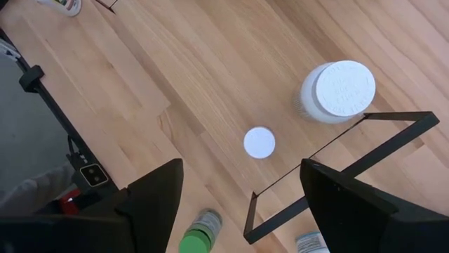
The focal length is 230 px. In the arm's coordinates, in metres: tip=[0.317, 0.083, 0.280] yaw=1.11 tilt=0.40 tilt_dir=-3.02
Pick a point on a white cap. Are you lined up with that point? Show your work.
White cap: at (259, 143)
Spot straight below the gripper: (264, 140)
Gap right in the picture ~ -0.005 m
Gap up in the picture ~ -0.003 m
Picture right, in the arm's axes = (cos(yaw), sin(yaw)) = (cos(1.11), sin(1.11)) = (0.445, 0.896)
Picture up, in the arm's axes = (-sin(yaw), cos(yaw)) = (-0.896, 0.445)
Move = gap right * picture right + gap up * picture up = -0.005 * (0.445, 0.896) + (-0.003) * (-0.896, 0.445) = (0.000, -0.006) m
Target = tip + move = (0.317, 0.083) + (0.000, -0.006) = (0.317, 0.077) m
Length of the move = sqrt(0.000**2 + (-0.006)**2) = 0.006 m
Lined up (within 0.02 m)? 0.006 < 0.02, so yes
